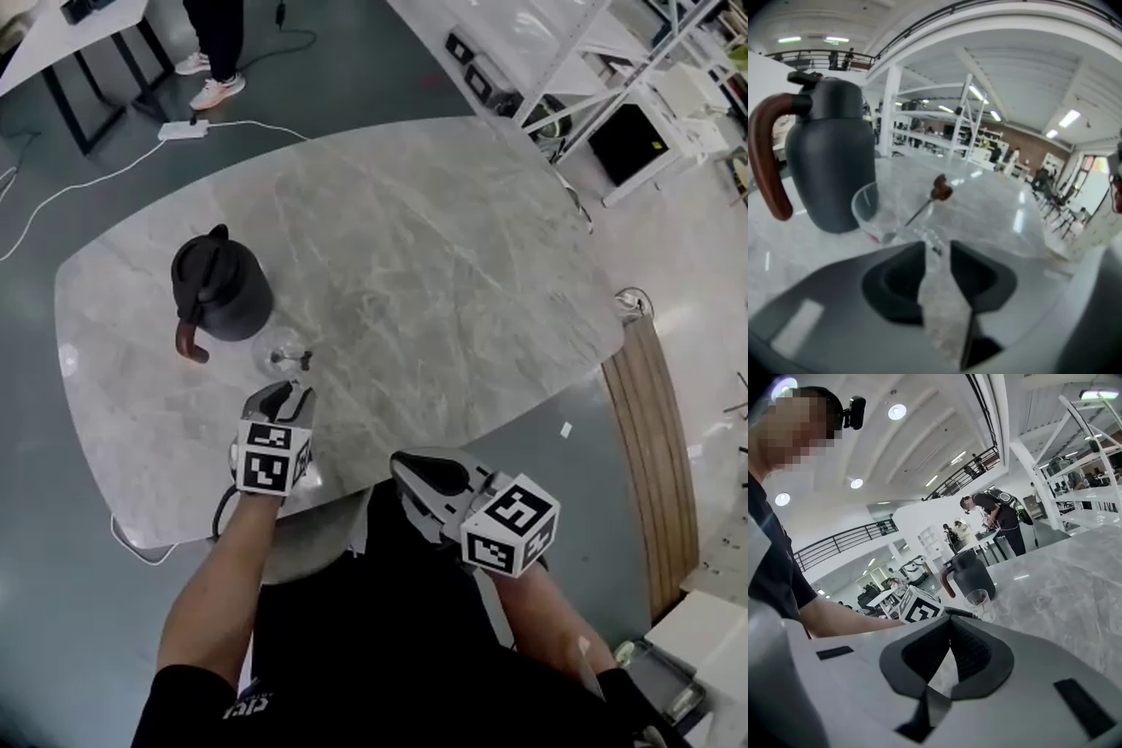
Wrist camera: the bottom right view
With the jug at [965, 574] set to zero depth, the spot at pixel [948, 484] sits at four hundred fifty-five centimetres.
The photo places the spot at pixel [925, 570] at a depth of five hundred twenty centimetres.
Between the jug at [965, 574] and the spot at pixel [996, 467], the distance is five hundred thirty-eight centimetres.
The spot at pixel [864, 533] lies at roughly four hundred sixty-five centimetres from the camera.
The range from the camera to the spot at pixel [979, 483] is three hundred ninety-five centimetres.
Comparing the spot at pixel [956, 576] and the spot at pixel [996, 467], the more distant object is the spot at pixel [996, 467].
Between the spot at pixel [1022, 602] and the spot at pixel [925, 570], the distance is four hundred ninety-nine centimetres.
